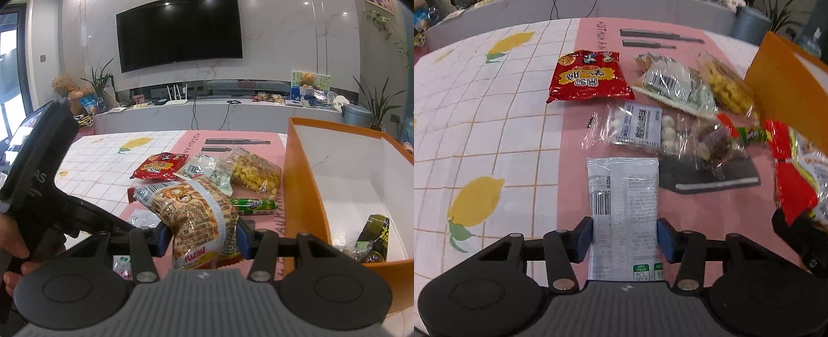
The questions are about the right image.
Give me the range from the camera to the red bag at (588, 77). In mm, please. It's about 211 mm away.
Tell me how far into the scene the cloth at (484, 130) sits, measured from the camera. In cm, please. Somewhere near 20.0 cm.
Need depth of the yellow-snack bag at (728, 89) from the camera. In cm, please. The camera is 20.9 cm from the yellow-snack bag at (728, 89).
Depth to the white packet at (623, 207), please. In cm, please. Roughly 13.8 cm.
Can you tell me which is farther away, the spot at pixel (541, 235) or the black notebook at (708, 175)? The black notebook at (708, 175), it's more distant.
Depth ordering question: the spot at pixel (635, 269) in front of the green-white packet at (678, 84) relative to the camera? yep
